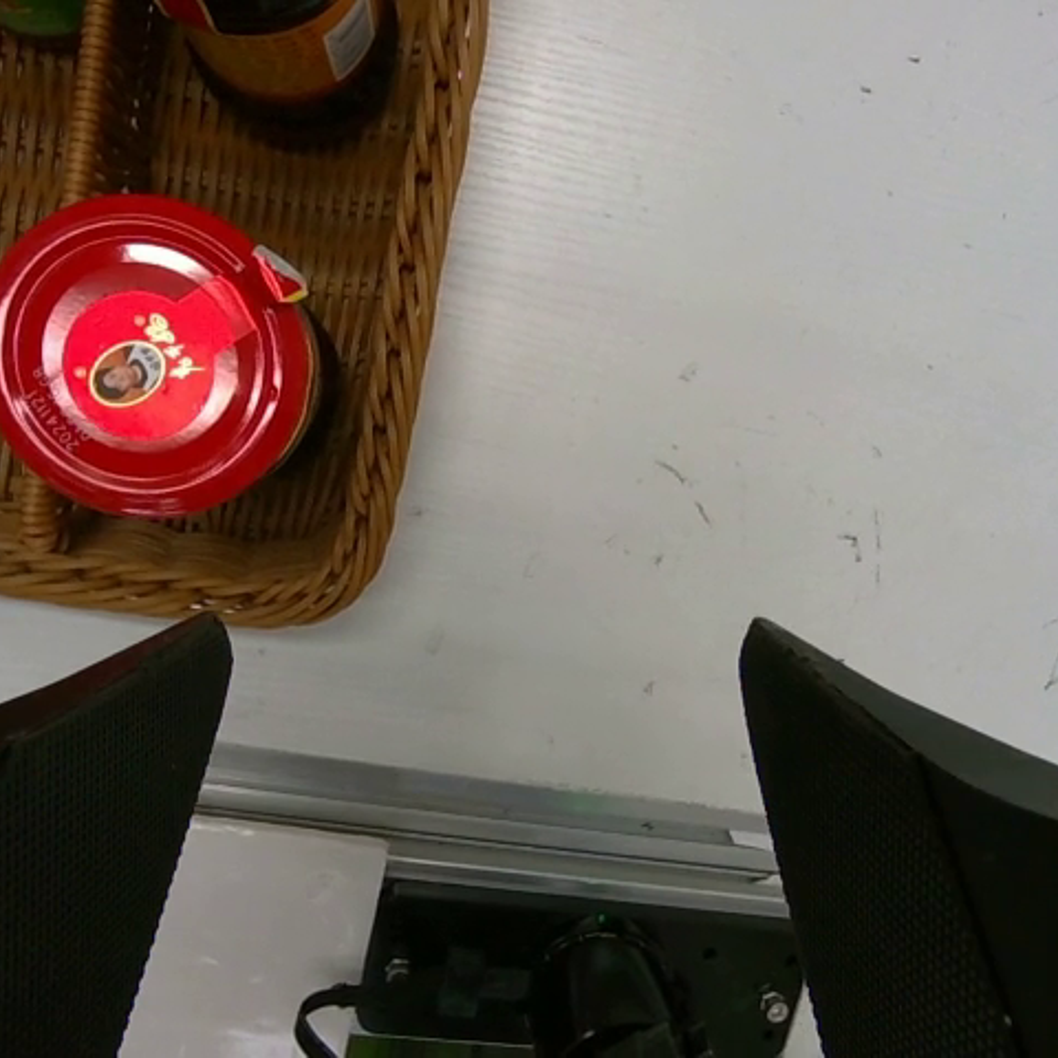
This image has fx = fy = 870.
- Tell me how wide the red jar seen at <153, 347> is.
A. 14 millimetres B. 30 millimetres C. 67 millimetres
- C
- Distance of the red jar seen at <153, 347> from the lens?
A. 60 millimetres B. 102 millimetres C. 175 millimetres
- C
